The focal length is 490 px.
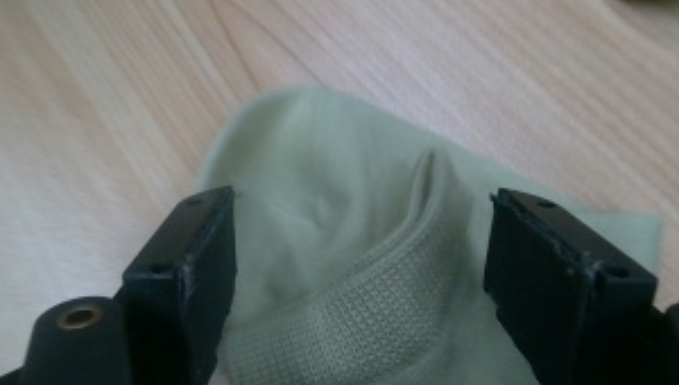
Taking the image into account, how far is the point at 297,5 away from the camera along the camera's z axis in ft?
0.476

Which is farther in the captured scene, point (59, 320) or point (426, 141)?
point (426, 141)

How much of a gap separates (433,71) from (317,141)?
1.92 inches

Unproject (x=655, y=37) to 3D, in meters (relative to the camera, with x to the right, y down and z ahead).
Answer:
(0.089, -0.044, 0.144)

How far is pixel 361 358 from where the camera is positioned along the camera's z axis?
0.268ft

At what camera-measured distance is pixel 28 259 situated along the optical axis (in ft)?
0.371

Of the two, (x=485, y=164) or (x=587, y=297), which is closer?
(x=587, y=297)

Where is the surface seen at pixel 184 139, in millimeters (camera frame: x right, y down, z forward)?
(-41, -14, 127)

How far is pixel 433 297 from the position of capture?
8.7 cm

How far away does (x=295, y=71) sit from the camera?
0.136 metres

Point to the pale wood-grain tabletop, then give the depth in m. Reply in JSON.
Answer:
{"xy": [5, 103], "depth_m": 0.129}

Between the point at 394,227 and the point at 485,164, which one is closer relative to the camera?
the point at 394,227

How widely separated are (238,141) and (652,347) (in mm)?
80

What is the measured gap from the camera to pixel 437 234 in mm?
92

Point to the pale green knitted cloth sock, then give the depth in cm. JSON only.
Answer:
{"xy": [367, 306], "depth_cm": 8.3}

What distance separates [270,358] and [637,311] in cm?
5.5

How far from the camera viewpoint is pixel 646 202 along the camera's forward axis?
0.408 ft

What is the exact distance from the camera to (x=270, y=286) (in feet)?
0.305
